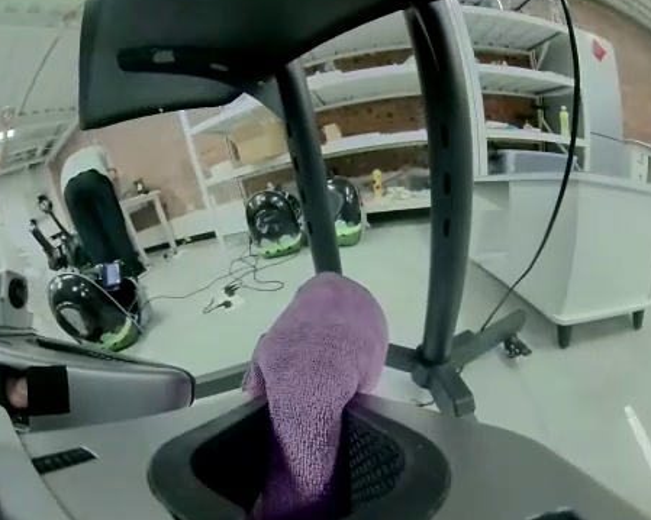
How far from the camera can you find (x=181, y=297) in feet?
3.502

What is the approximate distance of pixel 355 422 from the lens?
0.070 metres

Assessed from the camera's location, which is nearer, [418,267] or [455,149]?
[455,149]

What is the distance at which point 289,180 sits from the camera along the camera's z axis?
213.8cm

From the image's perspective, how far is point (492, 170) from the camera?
1.382 m

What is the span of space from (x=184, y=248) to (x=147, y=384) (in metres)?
2.768

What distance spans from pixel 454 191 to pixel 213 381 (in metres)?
0.530

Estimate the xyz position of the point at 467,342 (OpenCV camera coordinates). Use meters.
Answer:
(0.273, 0.150, 0.364)

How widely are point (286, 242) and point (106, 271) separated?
0.952m

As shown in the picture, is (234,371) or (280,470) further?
(234,371)

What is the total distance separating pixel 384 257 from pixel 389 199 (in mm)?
590

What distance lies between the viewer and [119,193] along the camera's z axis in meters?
2.035

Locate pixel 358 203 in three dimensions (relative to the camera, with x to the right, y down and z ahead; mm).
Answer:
(196, -332, 1276)

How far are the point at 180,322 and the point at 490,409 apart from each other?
111.1 cm

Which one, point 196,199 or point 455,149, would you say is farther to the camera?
point 196,199

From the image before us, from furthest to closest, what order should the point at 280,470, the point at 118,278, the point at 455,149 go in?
the point at 118,278, the point at 455,149, the point at 280,470

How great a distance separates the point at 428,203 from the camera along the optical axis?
4.628ft

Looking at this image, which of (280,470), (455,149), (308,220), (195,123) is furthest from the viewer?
(195,123)

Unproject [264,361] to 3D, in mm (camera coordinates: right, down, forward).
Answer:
(-28, 46, 91)

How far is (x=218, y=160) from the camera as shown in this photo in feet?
7.003

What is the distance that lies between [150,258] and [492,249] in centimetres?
329.8

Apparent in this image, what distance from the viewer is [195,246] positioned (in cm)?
226.4

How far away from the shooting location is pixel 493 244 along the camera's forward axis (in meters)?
0.837
